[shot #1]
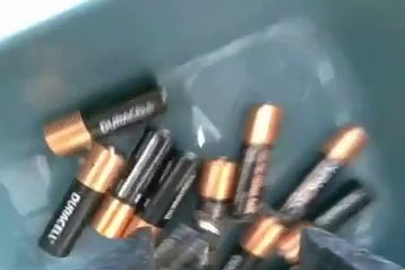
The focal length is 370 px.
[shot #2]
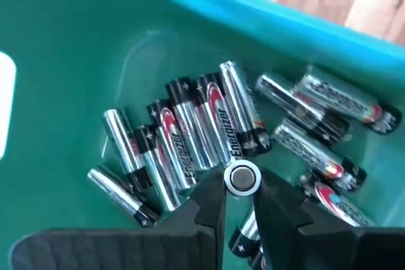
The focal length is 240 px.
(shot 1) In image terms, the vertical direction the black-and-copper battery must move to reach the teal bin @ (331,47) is up.
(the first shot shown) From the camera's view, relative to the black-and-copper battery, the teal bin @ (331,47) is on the right.
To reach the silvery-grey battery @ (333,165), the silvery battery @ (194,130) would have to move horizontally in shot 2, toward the right.
